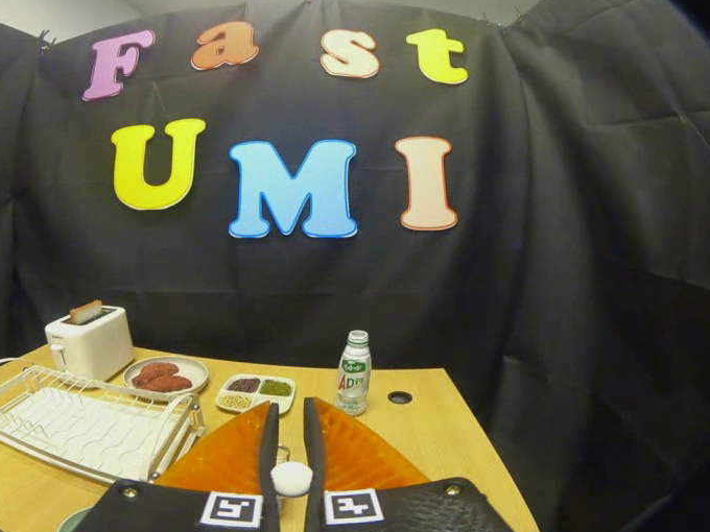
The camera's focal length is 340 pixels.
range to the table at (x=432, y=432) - 0.56 m
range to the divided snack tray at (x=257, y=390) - 0.67 m
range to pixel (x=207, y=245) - 0.88 m
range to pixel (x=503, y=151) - 0.91 m
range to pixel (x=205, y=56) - 0.80 m
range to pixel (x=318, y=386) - 0.74 m
